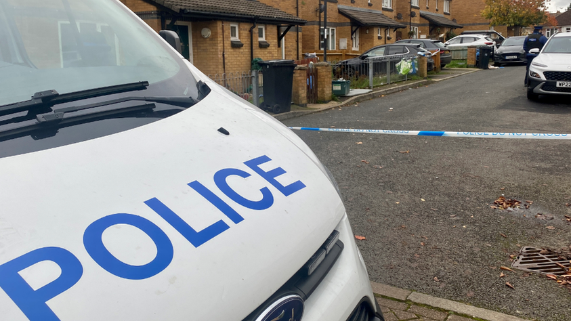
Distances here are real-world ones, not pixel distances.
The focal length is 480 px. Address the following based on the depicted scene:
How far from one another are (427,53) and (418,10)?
2240 cm

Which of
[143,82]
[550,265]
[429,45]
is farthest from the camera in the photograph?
[429,45]

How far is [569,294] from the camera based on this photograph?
338 centimetres

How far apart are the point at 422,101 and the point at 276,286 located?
13.1m

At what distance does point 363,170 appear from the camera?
650 cm

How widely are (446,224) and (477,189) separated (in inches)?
47.7

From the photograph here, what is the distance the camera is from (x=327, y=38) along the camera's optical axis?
99.8ft

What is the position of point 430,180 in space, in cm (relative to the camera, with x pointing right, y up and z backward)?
(178, -25, -599)

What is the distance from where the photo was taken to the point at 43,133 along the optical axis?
1.51 m

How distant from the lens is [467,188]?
5.66 m

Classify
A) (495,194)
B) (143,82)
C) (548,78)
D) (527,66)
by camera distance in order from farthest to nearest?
1. (527,66)
2. (548,78)
3. (495,194)
4. (143,82)

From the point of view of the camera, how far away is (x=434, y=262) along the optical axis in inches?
153

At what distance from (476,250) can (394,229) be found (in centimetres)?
75

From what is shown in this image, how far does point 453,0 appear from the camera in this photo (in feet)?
179

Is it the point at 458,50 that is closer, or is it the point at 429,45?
the point at 429,45

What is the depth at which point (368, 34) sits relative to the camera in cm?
3392

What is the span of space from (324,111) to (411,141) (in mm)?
4614

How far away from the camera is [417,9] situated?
139 feet

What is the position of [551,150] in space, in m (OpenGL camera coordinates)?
(4.05, 0.16, -7.45)

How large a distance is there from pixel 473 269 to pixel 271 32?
61.8 feet

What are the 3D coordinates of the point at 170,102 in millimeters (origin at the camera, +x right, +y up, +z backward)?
(-472, 237, -1968)

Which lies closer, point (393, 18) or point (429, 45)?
point (429, 45)

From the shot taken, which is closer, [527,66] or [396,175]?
[396,175]
